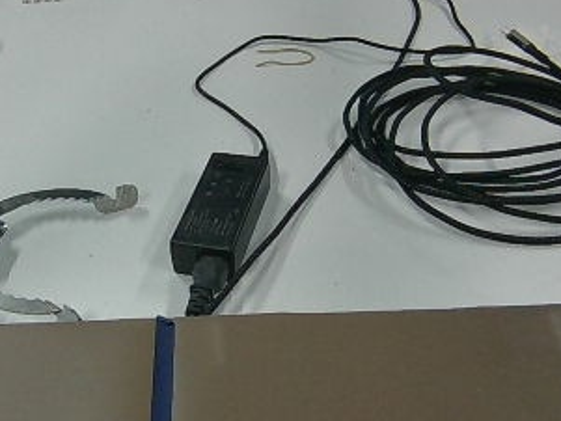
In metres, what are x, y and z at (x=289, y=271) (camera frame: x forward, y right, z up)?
(0.592, 0.006, -0.041)

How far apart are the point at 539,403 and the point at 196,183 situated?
336 mm

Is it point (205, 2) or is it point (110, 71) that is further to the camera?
point (205, 2)

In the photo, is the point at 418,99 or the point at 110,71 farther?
the point at 110,71

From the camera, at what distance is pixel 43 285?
585mm

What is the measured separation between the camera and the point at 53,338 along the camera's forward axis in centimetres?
44.7

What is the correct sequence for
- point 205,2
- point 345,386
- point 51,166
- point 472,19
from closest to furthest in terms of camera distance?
point 345,386
point 51,166
point 472,19
point 205,2

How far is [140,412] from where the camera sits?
16.14 inches

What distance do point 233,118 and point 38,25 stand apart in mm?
285

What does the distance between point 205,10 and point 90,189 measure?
0.306 metres

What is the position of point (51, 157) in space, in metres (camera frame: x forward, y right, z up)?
(0.702, -0.190, 0.044)

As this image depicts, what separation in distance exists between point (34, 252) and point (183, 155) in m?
0.150

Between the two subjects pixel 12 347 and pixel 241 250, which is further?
pixel 241 250

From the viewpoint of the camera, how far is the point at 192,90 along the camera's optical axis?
772 millimetres

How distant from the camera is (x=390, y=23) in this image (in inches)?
33.59

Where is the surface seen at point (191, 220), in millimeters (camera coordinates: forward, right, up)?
(590, -62, -7)

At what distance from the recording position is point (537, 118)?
2.357ft

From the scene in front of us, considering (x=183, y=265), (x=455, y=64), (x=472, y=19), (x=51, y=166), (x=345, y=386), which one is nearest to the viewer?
(x=345, y=386)

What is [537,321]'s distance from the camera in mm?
447

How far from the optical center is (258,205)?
0.624 m

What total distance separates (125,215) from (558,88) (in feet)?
1.207

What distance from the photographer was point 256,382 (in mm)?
422

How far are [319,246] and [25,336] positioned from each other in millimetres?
234
